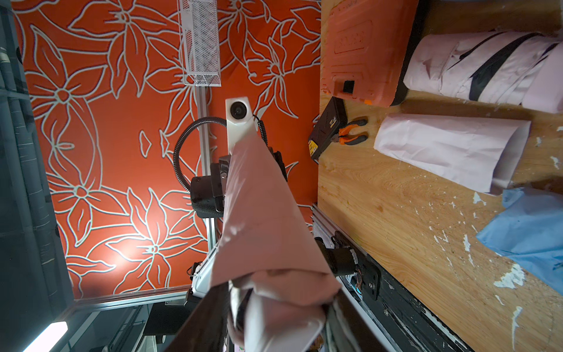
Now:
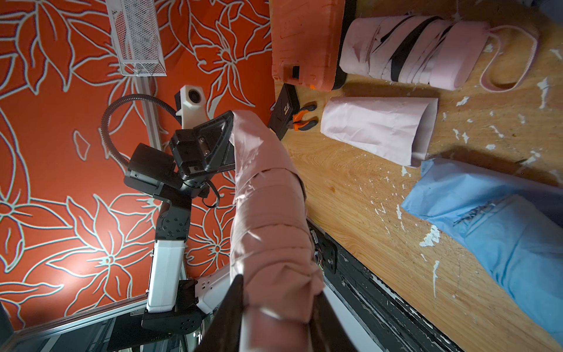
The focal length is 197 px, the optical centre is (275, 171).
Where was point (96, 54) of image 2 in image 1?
[165, 66]
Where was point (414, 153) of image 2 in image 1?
[495, 179]
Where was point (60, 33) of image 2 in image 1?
[140, 48]
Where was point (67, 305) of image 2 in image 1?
[116, 284]
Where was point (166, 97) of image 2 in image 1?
[218, 105]
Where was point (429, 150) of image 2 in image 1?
[514, 178]
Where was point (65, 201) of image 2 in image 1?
[126, 192]
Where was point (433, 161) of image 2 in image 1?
[522, 191]
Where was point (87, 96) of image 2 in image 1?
[154, 102]
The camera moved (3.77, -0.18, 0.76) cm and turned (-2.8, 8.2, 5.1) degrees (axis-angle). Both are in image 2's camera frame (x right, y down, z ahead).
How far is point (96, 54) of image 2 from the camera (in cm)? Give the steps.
Same point in image 1: (165, 66)
Lens distortion: small, but non-square pixels can throw off triangulation
Depth by eye: about 57.3 cm
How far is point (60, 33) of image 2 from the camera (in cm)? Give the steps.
Same point in image 1: (140, 48)
Lens distortion: small, but non-square pixels can throw off triangulation
Depth by eye: about 54.0 cm
